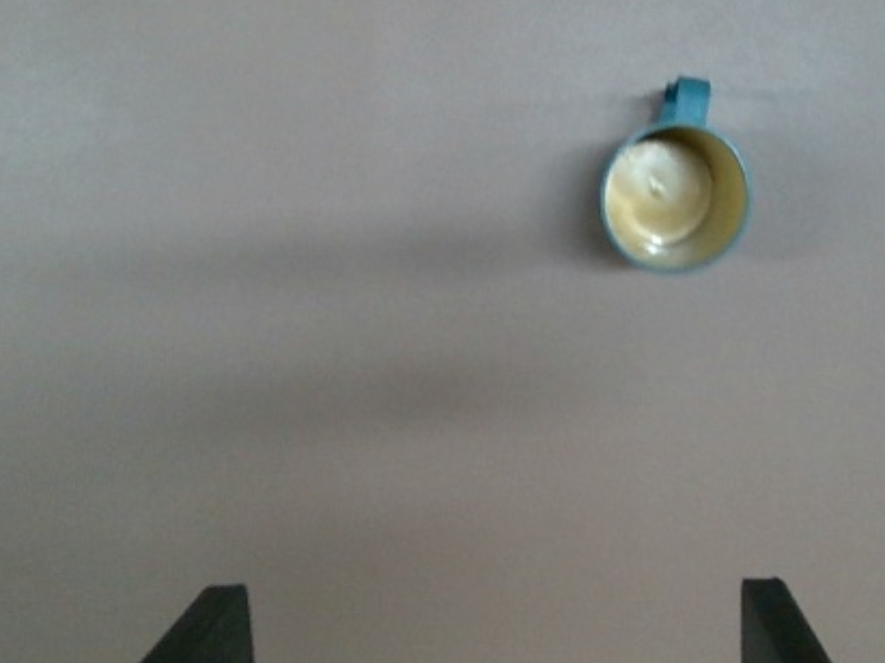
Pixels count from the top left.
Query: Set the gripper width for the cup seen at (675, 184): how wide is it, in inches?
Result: 4 in.
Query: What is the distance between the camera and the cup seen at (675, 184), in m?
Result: 0.54 m.
